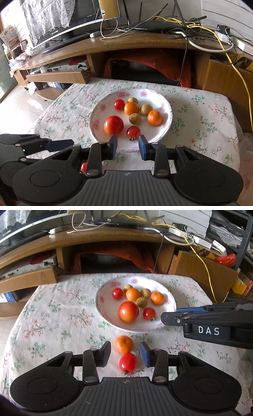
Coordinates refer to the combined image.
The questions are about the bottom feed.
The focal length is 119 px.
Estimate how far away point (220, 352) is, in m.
0.21
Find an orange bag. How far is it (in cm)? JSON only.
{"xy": [126, 256], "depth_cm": 39.9}
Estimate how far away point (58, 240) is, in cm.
24.7
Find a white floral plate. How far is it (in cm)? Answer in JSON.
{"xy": [107, 319], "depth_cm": 22.4}
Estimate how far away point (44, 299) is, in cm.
27.5
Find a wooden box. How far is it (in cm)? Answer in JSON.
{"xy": [28, 279], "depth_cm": 29.0}
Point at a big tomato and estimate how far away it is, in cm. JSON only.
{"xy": [128, 312], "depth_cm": 22.6}
